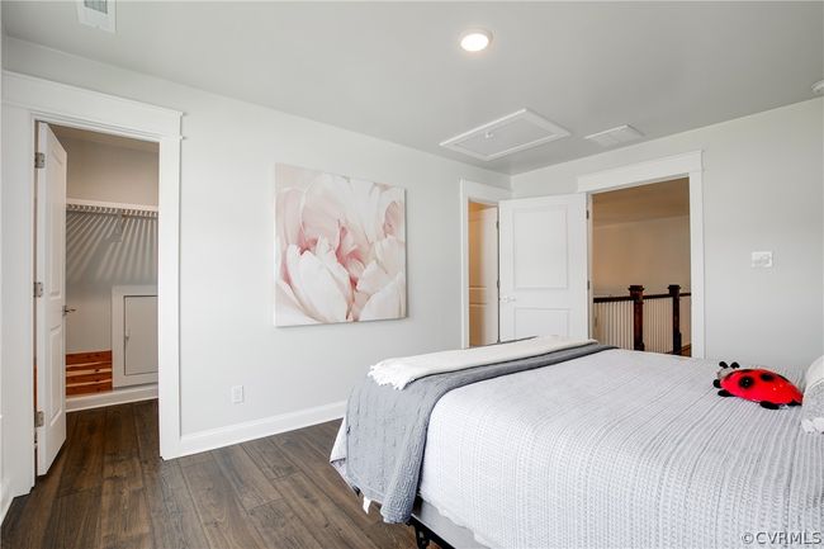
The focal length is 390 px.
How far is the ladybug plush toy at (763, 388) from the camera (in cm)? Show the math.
Edges: (715, 375), (803, 399)
True size: about 31.7 cm
Size in the image = sqrt((803 - 715)^2 + (399 - 375)^2) = 91 px
Distance = focal length * true size / size in the image = 390 * 31.7 / 91 = 135.9 cm
